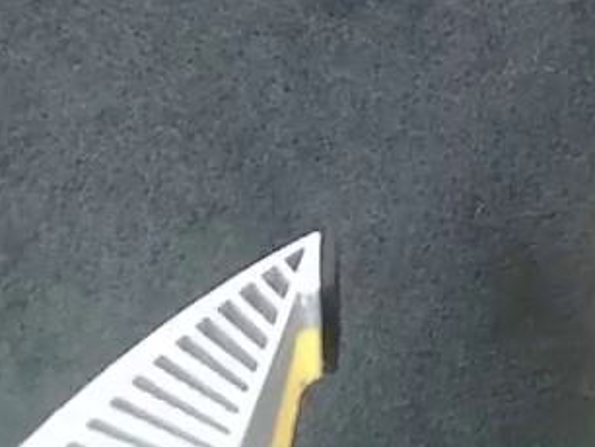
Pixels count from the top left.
pixel column 20, row 325 camera depth: 182 mm
pixel column 387, row 331–pixel column 395, row 78 distance: 49 mm
pixel column 387, row 331 depth value: 171 mm
viewer distance to pixel column 187, row 247: 177 mm
pixel column 594, row 140 camera range: 164 mm
pixel column 350, row 154 z distance from camera: 171 mm
pixel column 395, row 78 range from camera: 170 mm
